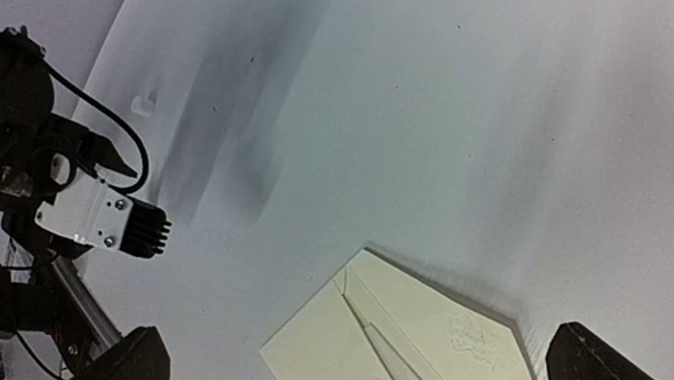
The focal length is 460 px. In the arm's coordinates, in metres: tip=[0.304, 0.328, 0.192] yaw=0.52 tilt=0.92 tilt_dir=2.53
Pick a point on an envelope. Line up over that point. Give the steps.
Envelope: at (380, 360)
Where the gripper would land: (516, 301)
Offset right in the picture ≈ -0.094 m
Offset up in the picture ≈ -0.039 m
Picture right, in the arm's axes = (cos(yaw), sin(yaw)) = (cos(0.52), sin(0.52)) = (0.868, 0.497)
Picture up, in the arm's axes = (-sin(yaw), cos(yaw)) = (-0.497, 0.868)
Move = offset right × picture right + offset up × picture up = -0.094 × (0.868, 0.497) + (-0.039) × (-0.497, 0.868) = (-0.062, -0.081) m
Target = tip + move = (0.304, 0.328) + (-0.062, -0.081) = (0.242, 0.247) m
Length of the move = √((-0.062)² + (-0.081)²) = 0.102 m
Lined up before the move (within 0.02 m)? 0.102 ≥ 0.02, so no
